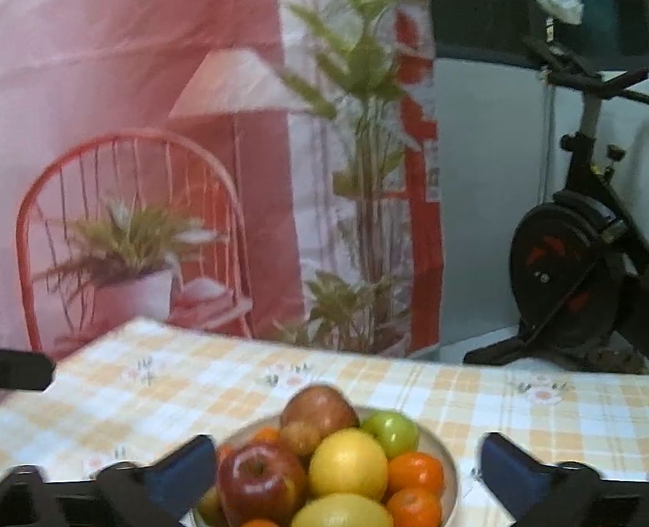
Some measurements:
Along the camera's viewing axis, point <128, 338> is 25.6 inches out.
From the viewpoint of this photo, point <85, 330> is 27.9 inches away.
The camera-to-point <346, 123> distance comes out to 35.6 inches.
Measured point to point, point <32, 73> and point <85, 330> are 17.5 inches apart.
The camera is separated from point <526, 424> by 14.5 inches.
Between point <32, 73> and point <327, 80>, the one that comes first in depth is point <32, 73>.
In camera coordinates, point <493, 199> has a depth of 59.2 inches.
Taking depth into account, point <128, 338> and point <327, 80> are 23.5 inches apart.
